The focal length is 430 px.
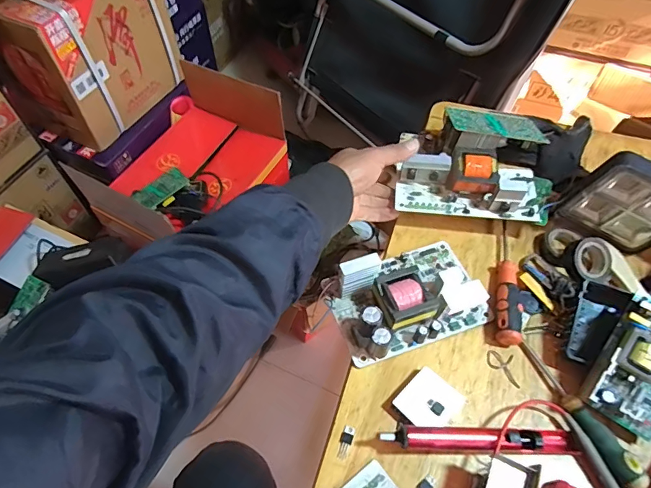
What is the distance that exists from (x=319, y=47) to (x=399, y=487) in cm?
105.7

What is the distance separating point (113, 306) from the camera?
0.835 feet

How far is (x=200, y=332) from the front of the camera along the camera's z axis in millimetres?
273

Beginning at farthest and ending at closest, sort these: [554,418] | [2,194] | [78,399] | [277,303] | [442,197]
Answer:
[2,194], [442,197], [554,418], [277,303], [78,399]

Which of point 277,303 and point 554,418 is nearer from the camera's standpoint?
point 277,303

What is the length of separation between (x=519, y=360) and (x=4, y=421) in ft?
1.476

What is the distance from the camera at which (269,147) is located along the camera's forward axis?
39.97 inches

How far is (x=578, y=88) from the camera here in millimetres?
1222

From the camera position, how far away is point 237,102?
97.3 centimetres

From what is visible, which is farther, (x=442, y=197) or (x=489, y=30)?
(x=489, y=30)

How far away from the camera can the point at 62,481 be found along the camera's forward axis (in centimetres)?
18.3

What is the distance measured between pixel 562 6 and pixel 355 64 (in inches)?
20.88

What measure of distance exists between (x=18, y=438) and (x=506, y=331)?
0.427 m

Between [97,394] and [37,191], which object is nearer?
[97,394]

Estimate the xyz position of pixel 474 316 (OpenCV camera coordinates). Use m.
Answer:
(0.162, 0.079, 0.486)

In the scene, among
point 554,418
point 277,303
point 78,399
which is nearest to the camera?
point 78,399

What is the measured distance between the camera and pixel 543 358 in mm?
468

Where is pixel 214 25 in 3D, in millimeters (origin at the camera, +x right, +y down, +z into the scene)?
(-403, -786, 1509)

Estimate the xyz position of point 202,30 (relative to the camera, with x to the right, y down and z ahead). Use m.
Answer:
(-0.400, -0.693, 1.359)

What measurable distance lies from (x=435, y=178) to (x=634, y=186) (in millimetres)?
203

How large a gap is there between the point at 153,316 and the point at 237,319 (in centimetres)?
5.9

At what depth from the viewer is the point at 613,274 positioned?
50.9 centimetres

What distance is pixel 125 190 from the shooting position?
3.148ft
